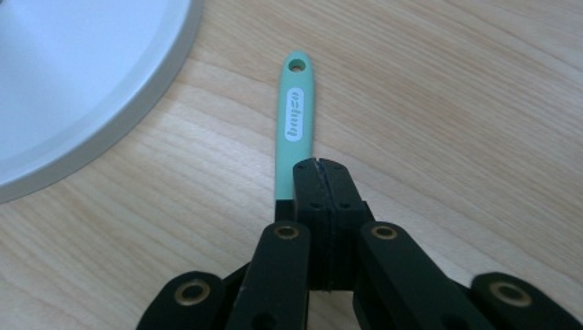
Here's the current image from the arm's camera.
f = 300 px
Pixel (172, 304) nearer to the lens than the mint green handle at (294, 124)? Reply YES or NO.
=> YES
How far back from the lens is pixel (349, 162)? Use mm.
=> 120 millimetres
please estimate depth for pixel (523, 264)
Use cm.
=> 10.4 centimetres
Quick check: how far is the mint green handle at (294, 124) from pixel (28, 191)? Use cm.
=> 11.5 centimetres
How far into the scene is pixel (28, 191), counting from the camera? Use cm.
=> 12.3 centimetres
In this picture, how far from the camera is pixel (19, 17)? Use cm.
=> 14.2 centimetres
